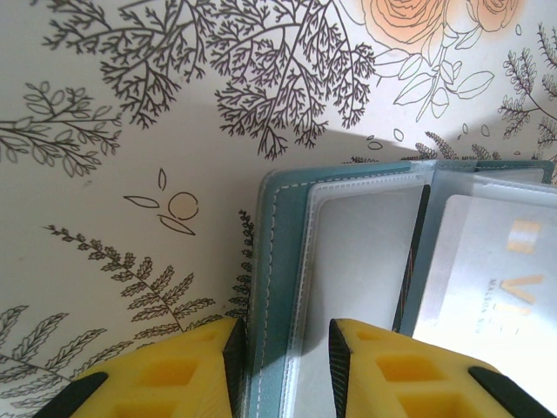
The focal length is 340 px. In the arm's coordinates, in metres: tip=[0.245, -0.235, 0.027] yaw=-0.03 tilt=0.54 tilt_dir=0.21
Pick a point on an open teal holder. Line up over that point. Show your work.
Open teal holder: at (265, 287)
Where the gripper would land: (288, 333)
Gap right in the image ≈ -0.009 m
Gap up in the image ≈ 0.021 m
Image right, in the arm's axes = (cos(yaw), sin(yaw)) = (cos(-0.03), sin(-0.03)) = (1.000, -0.030)
Image up, in the arm's axes = (-sin(yaw), cos(yaw)) = (0.030, 1.000)
Move = gap right * image right + gap up * image up = -0.009 * (1.000, -0.030) + 0.021 * (0.030, 1.000) = (-0.008, 0.021) m
Target = tip + move = (0.245, -0.235) + (-0.008, 0.021) = (0.237, -0.214) m
Distance to move = sqrt((-0.008)^2 + 0.021^2) = 0.022 m
Already lined up (within 0.02 m)? 0.022 >= 0.02, so no
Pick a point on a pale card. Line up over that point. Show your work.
Pale card: at (487, 287)
Where the gripper would land: (288, 333)
Gap right in the image ≈ 0.072 m
Gap up in the image ≈ -0.002 m
Image right, in the arm's axes = (cos(yaw), sin(yaw)) = (cos(-0.03), sin(-0.03)) = (1.000, -0.030)
Image up, in the arm's axes = (-sin(yaw), cos(yaw)) = (0.030, 1.000)
Move = gap right * image right + gap up * image up = 0.072 * (1.000, -0.030) + (-0.002) * (0.030, 1.000) = (0.072, -0.004) m
Target = tip + move = (0.245, -0.235) + (0.072, -0.004) = (0.317, -0.239) m
Distance to move = sqrt(0.072^2 + (-0.004)^2) = 0.072 m
Already lined up (within 0.02 m)? 0.072 >= 0.02, so no
